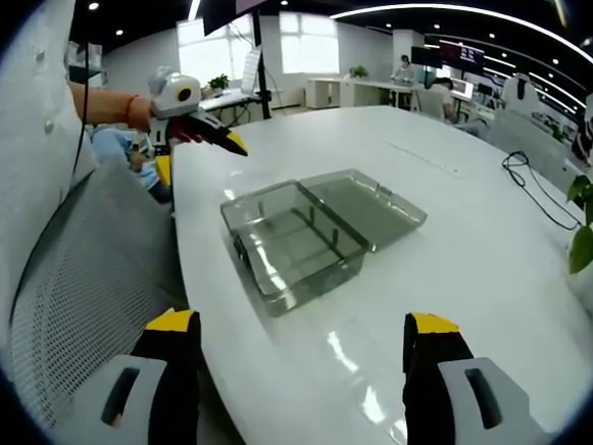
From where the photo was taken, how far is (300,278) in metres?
0.237

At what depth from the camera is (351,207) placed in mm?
290

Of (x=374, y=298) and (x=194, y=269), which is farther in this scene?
(x=194, y=269)

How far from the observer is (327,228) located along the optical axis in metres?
0.272

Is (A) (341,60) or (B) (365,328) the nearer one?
(B) (365,328)

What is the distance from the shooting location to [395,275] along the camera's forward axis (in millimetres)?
228

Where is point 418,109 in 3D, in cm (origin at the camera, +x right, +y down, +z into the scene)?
(132.5, -122.7, 184.0)

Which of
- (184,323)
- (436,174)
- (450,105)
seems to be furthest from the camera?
(450,105)

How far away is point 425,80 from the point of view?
8.214ft

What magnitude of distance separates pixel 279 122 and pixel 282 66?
4639mm

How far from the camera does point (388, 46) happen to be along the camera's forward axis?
4.384m

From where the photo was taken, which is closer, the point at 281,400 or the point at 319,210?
the point at 281,400

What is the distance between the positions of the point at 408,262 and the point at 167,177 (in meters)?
0.315

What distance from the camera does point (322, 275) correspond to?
7.54 inches

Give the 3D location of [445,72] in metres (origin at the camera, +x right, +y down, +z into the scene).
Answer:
(2.950, -2.984, 2.739)

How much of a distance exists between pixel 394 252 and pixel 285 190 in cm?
17.5

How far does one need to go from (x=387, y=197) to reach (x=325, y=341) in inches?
8.83

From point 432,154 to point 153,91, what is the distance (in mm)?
659

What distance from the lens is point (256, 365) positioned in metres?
0.162

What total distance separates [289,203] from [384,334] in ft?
0.742

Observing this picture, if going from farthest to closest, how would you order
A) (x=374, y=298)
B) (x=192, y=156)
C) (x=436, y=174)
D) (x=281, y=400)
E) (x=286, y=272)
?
1. (x=192, y=156)
2. (x=436, y=174)
3. (x=286, y=272)
4. (x=374, y=298)
5. (x=281, y=400)

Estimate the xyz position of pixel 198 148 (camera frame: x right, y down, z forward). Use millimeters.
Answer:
(-330, -246, 642)

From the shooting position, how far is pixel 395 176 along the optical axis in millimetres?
406
